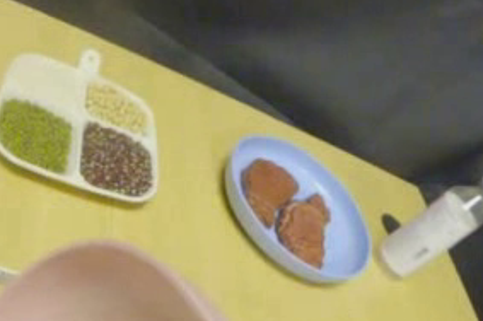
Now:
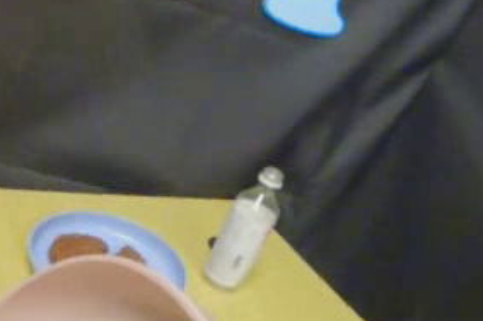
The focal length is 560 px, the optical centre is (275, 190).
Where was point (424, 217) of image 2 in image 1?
out of view
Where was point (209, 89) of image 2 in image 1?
[433, 66]
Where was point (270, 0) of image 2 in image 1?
out of view
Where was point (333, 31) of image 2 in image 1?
out of view
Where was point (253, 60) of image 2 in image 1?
out of view
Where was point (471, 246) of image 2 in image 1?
out of view
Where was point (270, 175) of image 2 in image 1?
out of view
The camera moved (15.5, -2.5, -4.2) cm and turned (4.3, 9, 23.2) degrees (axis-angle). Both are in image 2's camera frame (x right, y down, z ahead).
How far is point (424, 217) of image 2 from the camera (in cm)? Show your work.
In image 1: out of view, so can't triangulate
Depth by eye ≈ 132.3 cm
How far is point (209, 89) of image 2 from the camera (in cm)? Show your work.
In image 1: (433, 66)
Lens distortion: too large to triangulate
Depth by eye ≈ 107.1 cm
